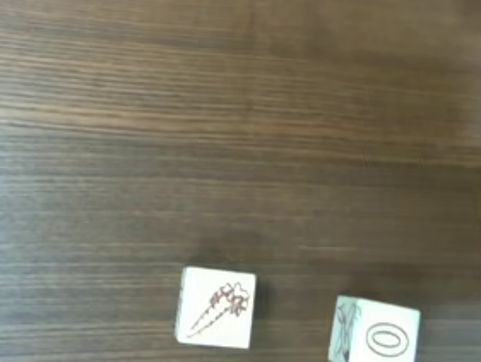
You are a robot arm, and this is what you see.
- The small pale cube @ <216, 290> — how wide is it in reality? Answer in millimeters. No need to be exact. Leave out the unit.
= 31
